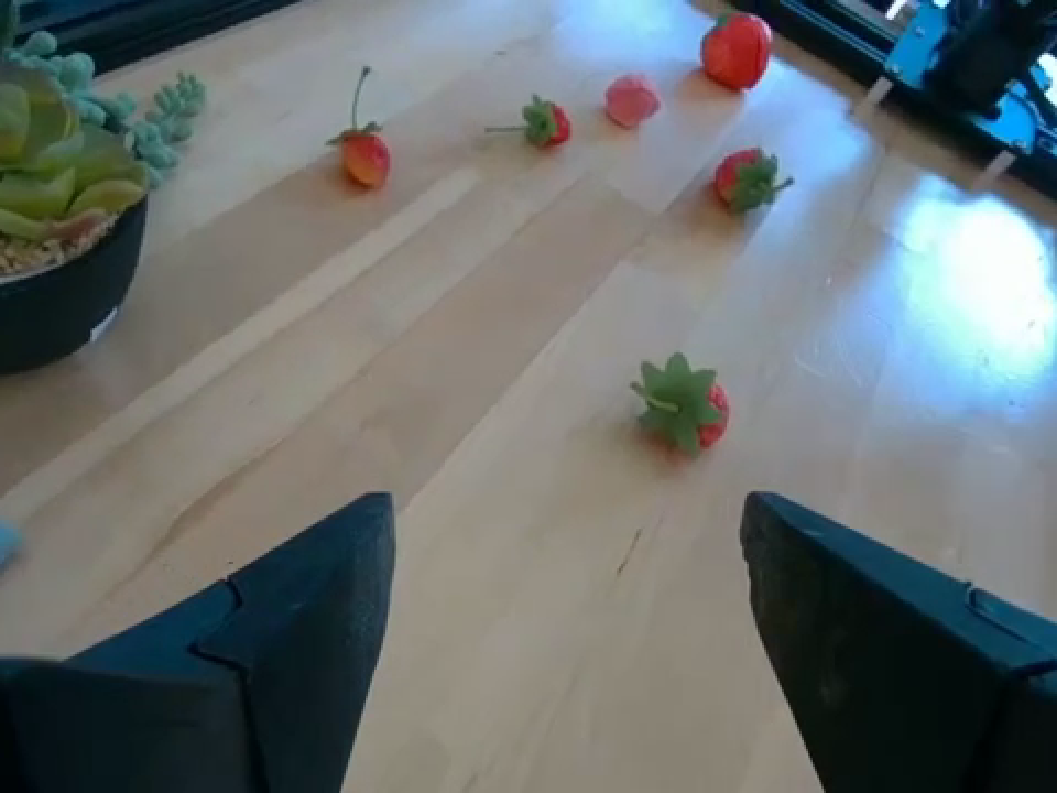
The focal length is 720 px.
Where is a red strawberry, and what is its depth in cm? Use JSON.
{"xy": [747, 172], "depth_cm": 39.7}
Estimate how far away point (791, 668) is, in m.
0.089
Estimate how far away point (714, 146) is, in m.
0.455
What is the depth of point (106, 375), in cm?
24.4
